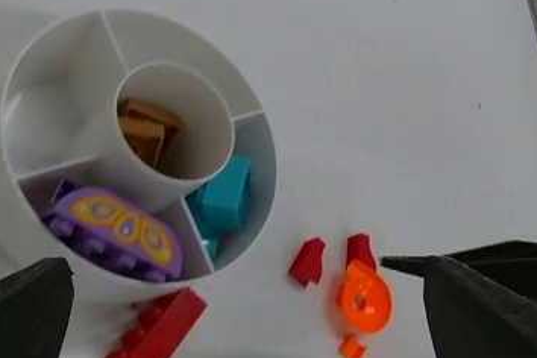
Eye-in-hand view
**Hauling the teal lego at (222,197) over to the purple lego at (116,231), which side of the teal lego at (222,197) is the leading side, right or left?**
left

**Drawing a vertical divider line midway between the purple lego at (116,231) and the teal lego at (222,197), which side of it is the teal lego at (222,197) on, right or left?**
right

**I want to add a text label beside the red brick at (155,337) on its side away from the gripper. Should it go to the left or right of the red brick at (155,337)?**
left

